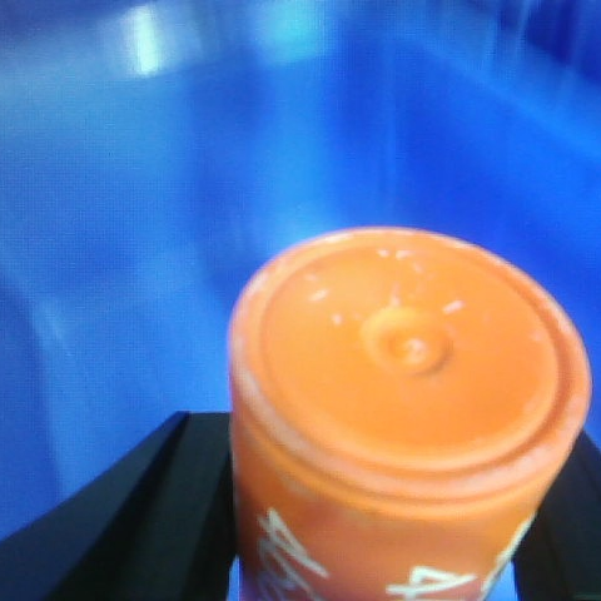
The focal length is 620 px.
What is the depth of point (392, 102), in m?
0.41
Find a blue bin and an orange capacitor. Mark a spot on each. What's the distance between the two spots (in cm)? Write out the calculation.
Blue bin: at (152, 188), depth ≈ 39.4 cm
Orange capacitor: at (407, 377), depth ≈ 8.0 cm
Difference in the image plane ≈ 15.1 cm
Depth difference = 39.4 − 8.0 = 31.4 cm
Distance = √(difference in the image plane² + depth difference²) = √(15.1² + 31.4²) = 34.8 cm
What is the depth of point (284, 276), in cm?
9.2
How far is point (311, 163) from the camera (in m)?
0.45
